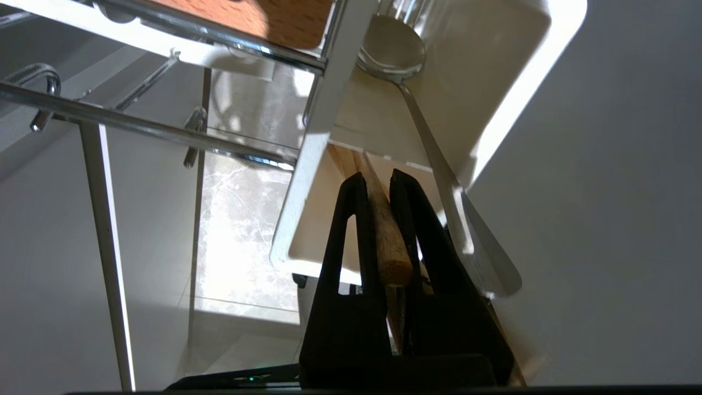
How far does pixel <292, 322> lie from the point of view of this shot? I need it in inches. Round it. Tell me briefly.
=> Somewhere near 45 in.
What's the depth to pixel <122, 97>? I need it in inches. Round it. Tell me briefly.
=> Estimated at 14 in.
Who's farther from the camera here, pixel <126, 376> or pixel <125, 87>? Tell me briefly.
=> Pixel <126, 376> is deeper.
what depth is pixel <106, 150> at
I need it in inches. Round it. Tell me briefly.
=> 13 in or so.
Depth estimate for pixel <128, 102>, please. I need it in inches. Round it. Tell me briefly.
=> It's about 15 in away.
